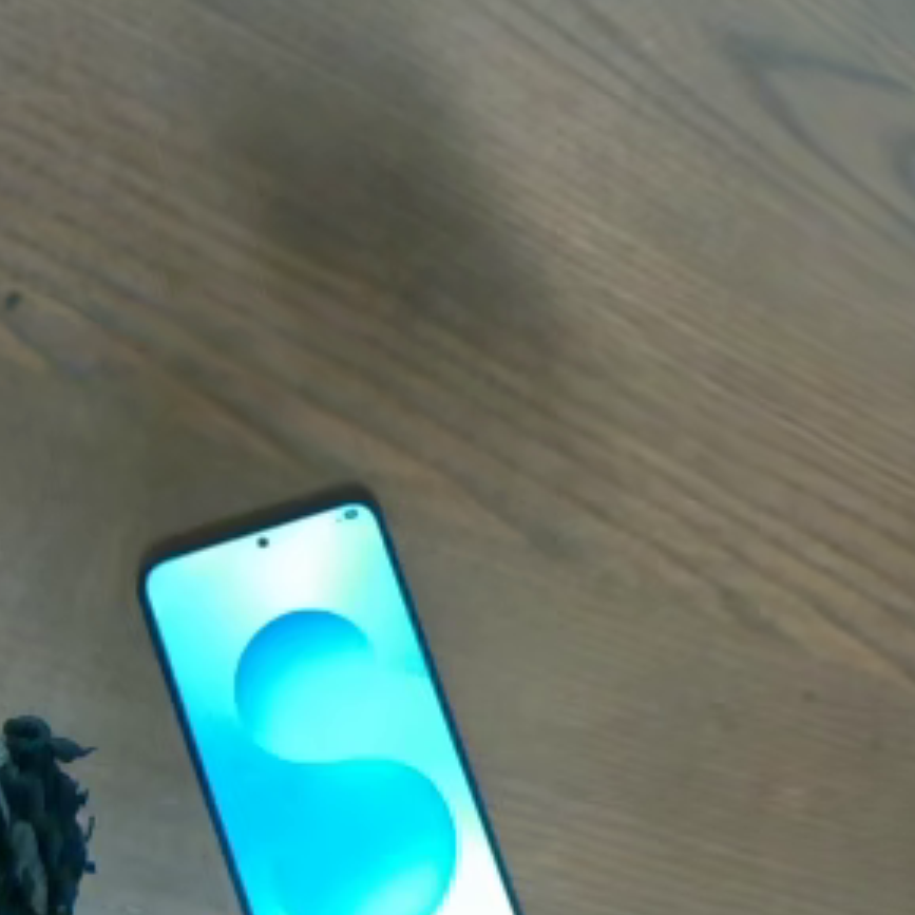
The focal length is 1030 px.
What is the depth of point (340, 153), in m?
0.358
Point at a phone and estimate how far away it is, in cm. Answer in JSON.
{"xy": [315, 717], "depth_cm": 30.3}
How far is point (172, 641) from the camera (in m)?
0.292
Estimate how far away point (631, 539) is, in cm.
37.5
